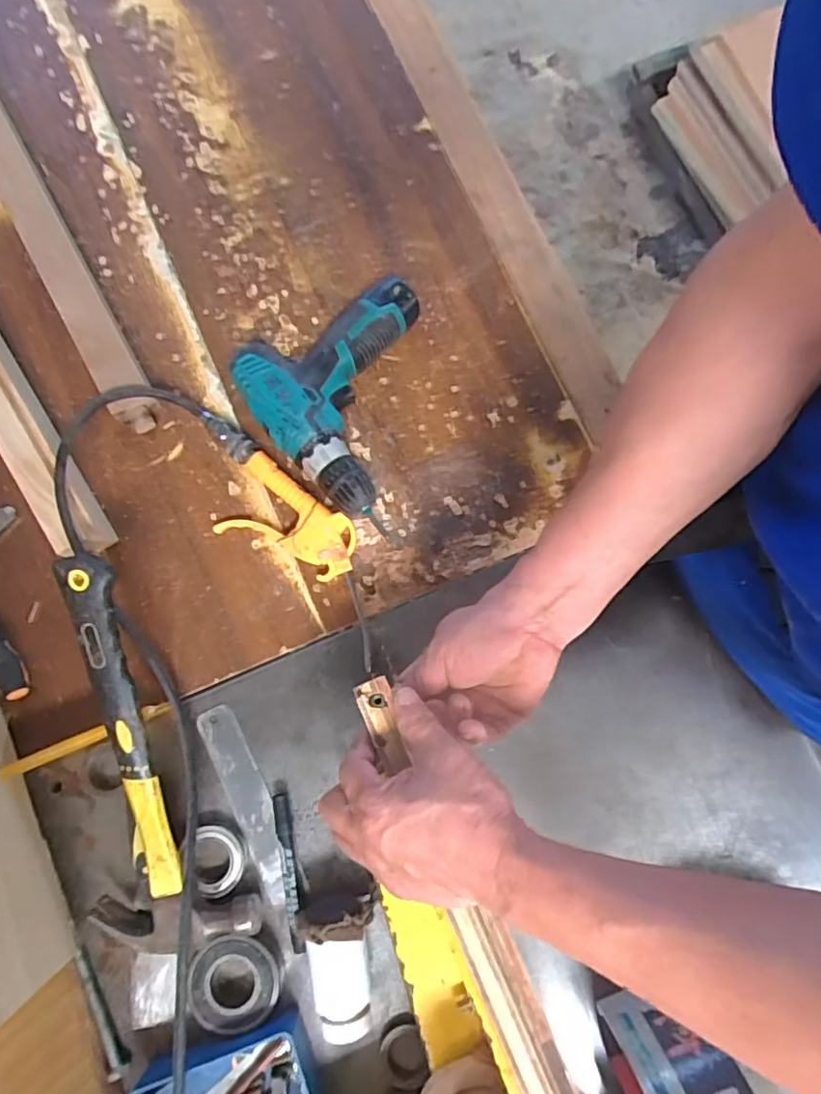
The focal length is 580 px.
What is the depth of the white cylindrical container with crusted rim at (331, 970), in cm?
46.5
